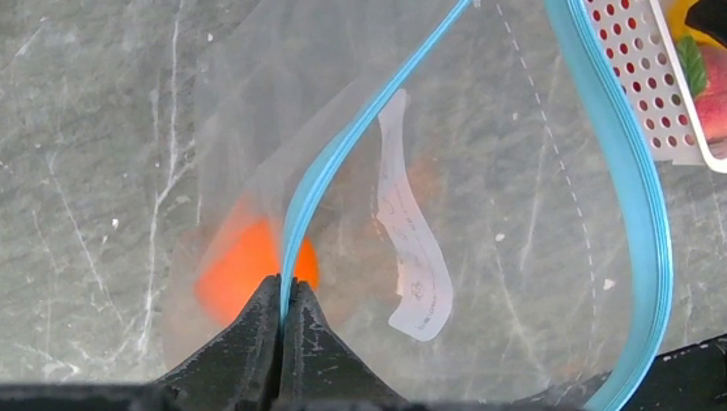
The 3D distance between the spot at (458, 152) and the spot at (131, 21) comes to 25.4 centimeters.
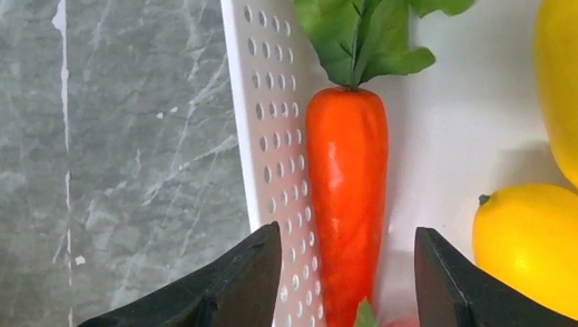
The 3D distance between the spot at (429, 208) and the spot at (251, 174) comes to 11.5 centimeters.
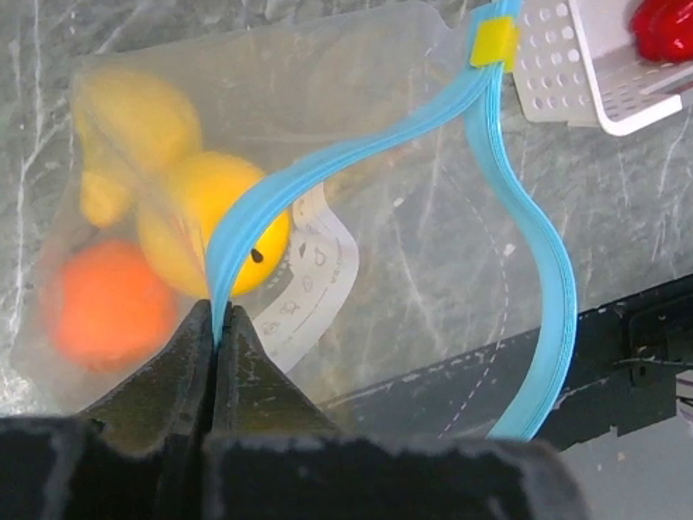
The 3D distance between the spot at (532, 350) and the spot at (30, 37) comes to 44.5 centimeters.
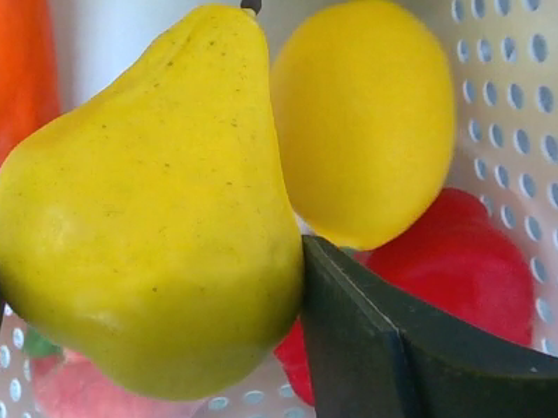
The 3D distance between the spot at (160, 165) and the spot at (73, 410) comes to 13.0 centimeters.
